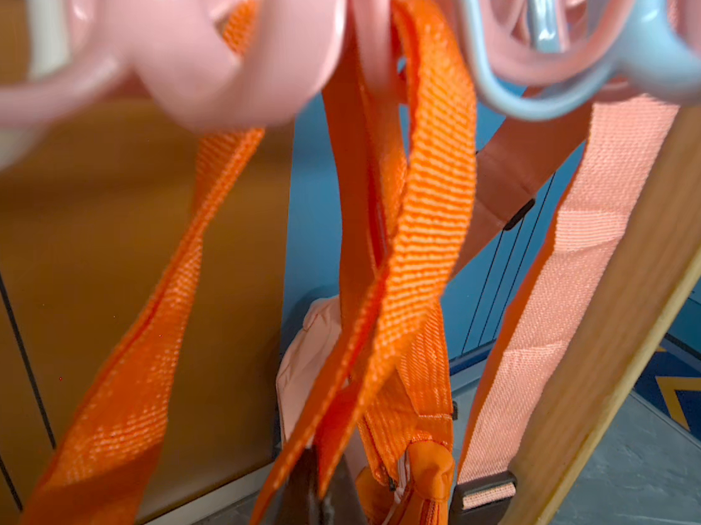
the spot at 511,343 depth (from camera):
22 centimetres.
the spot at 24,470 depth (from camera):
33 centimetres.
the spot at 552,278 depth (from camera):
20 centimetres.
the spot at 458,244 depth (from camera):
8 centimetres.
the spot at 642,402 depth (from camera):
69 centimetres.
